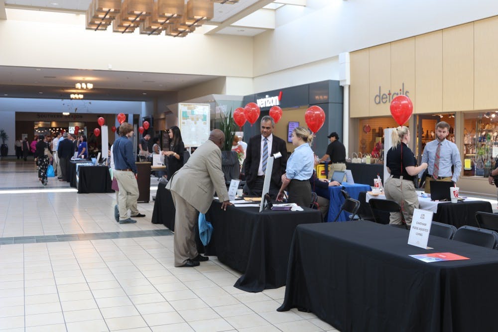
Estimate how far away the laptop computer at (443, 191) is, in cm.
578.9
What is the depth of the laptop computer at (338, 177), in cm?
779.3
